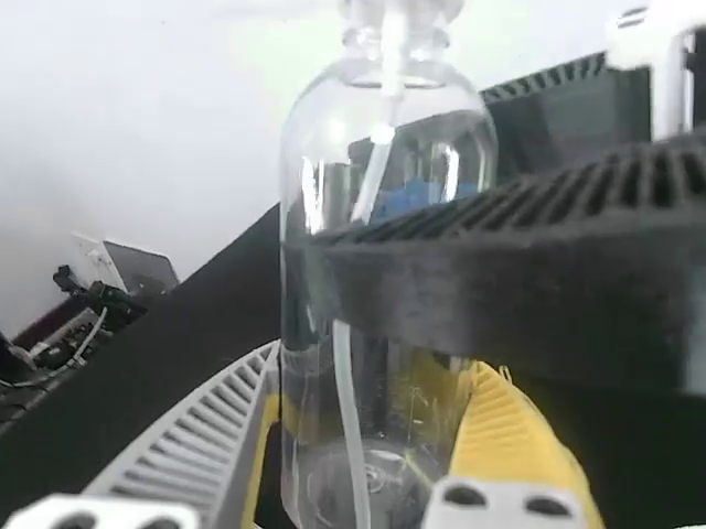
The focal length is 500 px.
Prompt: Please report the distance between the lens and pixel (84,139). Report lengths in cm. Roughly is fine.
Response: 104cm.

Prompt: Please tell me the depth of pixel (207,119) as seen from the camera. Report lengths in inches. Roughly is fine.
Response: 33in.

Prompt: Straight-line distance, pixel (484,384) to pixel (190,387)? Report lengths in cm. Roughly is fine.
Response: 40cm.

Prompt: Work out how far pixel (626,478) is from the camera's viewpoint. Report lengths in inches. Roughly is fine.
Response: 13in.

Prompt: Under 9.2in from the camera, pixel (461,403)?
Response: Yes.

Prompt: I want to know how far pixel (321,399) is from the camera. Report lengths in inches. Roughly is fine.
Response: 4in.

